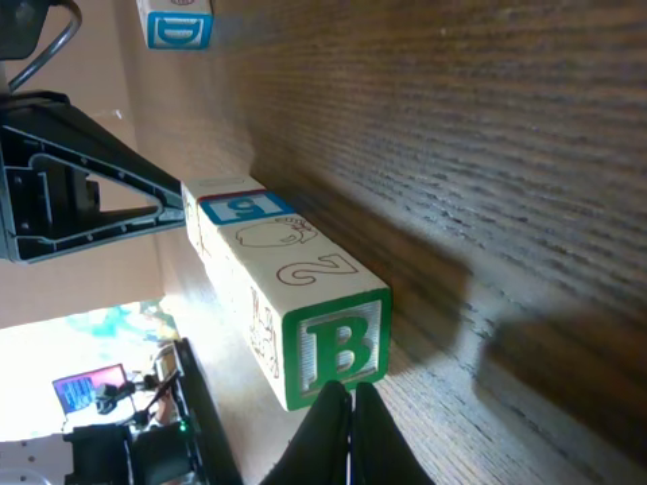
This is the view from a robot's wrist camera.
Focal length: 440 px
* **distance from camera to point x=565, y=213:** 6.2 centimeters
* **camera range to point x=47, y=179:** 20.0 centimeters
* **point x=45, y=388 depth (from camera):** 253.9 centimeters
* **point x=117, y=213 camera distance:** 21.9 centimeters
* **measured depth of point x=140, y=341:** 272.3 centimeters
* **point x=336, y=73 range from camera:** 11.7 centimeters
* **camera-to-point x=365, y=143 distance:** 11.0 centimeters
